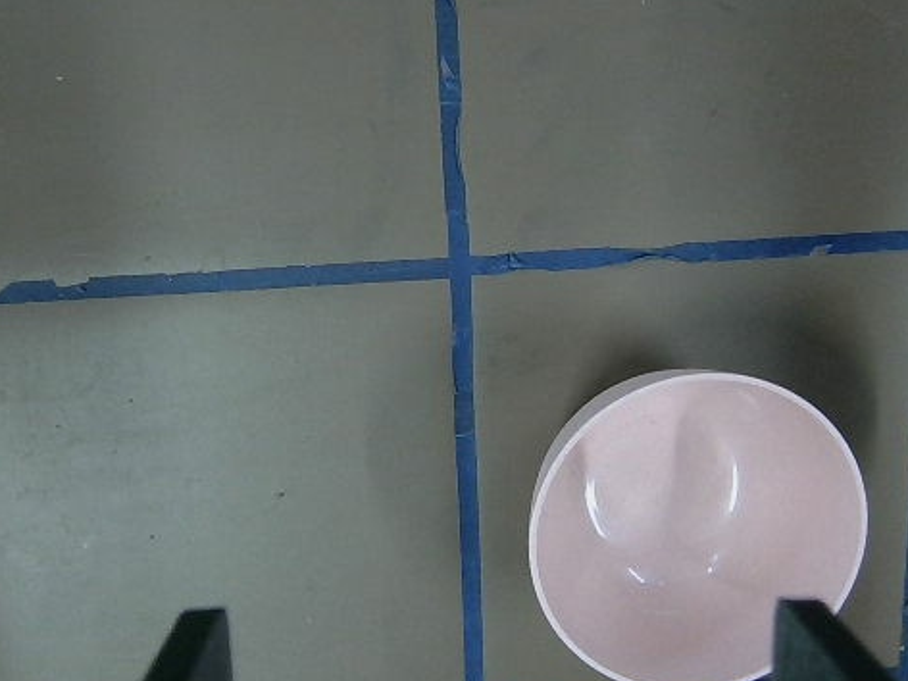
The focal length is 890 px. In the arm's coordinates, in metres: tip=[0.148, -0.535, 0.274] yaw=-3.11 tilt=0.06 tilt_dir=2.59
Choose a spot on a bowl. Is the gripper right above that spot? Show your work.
Bowl: at (699, 526)
Spot straight below the gripper: (426, 351)
Error right in the picture: about 0.137 m
Error up in the picture: about -0.094 m
Picture right, in the arm's axes = (cos(yaw), sin(yaw)) = (cos(-3.11), sin(-3.11)) = (-1.000, -0.032)
Picture up, in the arm's axes = (-sin(yaw), cos(yaw)) = (0.032, -1.000)
Move = error right * picture right + error up * picture up = 0.137 * (-1.000, -0.032) + (-0.094) * (0.032, -1.000) = (-0.140, 0.090) m
Target = tip + move = (0.148, -0.535) + (-0.140, 0.090) = (0.008, -0.445) m
Distance to move = sqrt((-0.140)^2 + 0.090^2) = 0.166 m
Lined up (within 0.02 m)? 0.166 >= 0.02, so no
